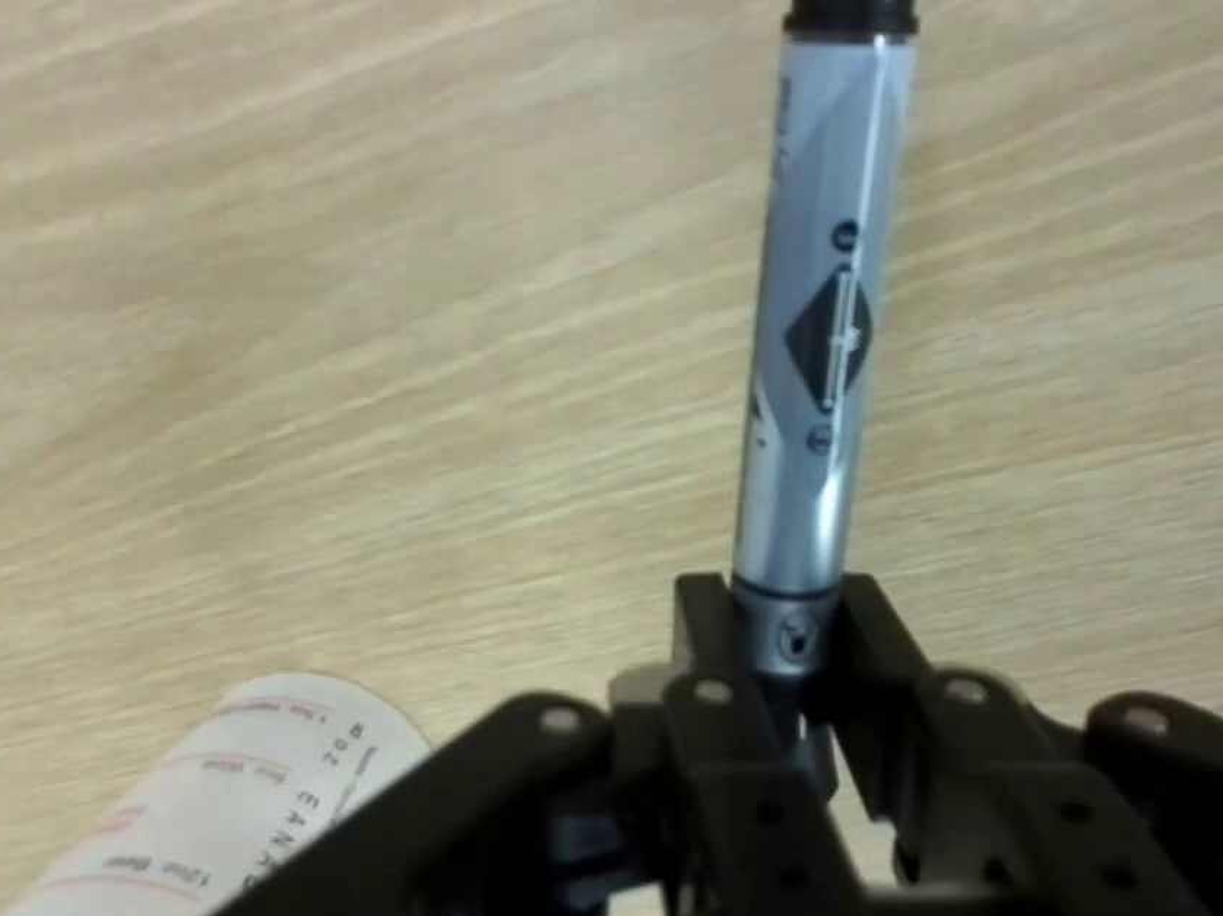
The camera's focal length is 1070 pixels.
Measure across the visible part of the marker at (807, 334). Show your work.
Real span ≈ 1.5 cm
Edge pixels: (756, 330), (871, 341)
Span in pixels = sqrt((871 - 756)^2 + (341 - 330)^2) = 116 px
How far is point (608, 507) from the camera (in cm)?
24.2
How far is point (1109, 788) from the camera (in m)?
0.101
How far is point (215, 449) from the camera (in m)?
0.254
